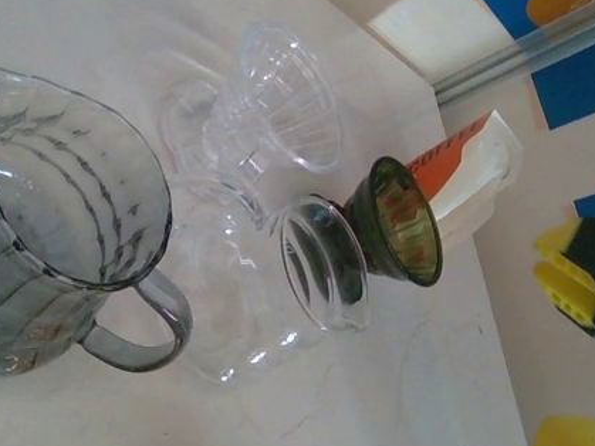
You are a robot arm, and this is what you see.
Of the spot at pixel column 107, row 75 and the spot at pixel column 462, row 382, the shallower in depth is the spot at pixel column 107, row 75.
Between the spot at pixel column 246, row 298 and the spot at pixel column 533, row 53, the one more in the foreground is the spot at pixel column 246, row 298.
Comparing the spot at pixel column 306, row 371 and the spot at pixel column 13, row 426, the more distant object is the spot at pixel column 306, row 371.
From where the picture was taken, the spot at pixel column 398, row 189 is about 0.471 metres away.
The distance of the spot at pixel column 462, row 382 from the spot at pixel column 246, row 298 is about 0.345 metres.
